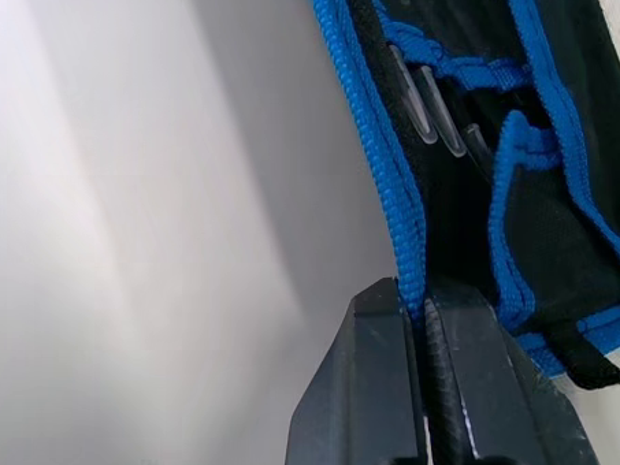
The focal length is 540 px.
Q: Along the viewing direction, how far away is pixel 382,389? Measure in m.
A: 0.064 metres
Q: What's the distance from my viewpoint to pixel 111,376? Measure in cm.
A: 9.9 centimetres
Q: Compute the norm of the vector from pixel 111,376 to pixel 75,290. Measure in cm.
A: 1.8 centimetres
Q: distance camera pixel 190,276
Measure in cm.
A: 11.3 centimetres
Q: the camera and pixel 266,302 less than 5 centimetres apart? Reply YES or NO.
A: NO
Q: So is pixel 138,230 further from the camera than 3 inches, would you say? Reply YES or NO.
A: YES
